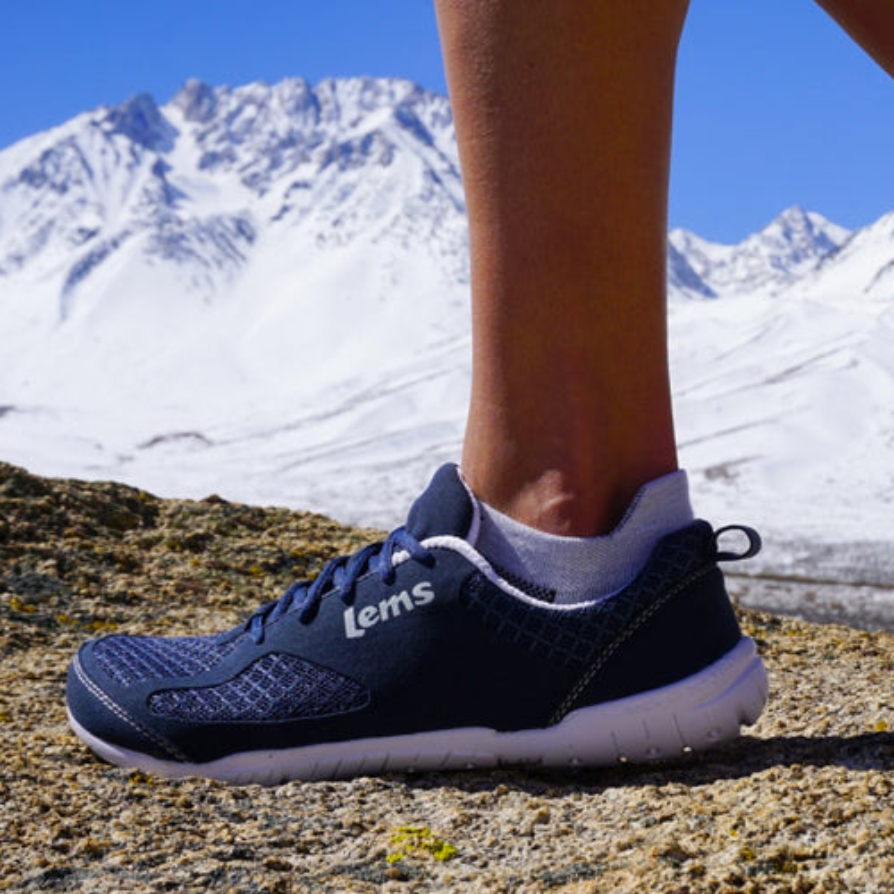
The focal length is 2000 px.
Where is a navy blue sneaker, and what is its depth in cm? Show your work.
Position in the image: (431, 669)
Endpoints: (67, 701), (748, 642)
Span in pixels = √((748 − 67)² + (701 − 642)²) = 684 px
Actual span ≈ 28.1 cm
Distance = focal length × actual span / span in pixels = 2000 × 28.1 / 684 = 82.2 cm
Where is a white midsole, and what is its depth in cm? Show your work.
Position in the image: (560, 744)
Endpoints: (99, 755), (764, 701)
Span in pixels = √((764 − 99)² + (755 − 701)²) = 667 px
Actual span ≈ 27.4 cm
Distance = focal length × actual span / span in pixels = 2000 × 27.4 / 667 = 82.2 cm
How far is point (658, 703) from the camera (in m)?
0.812
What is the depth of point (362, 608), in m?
0.834
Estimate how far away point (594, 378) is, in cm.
79.7
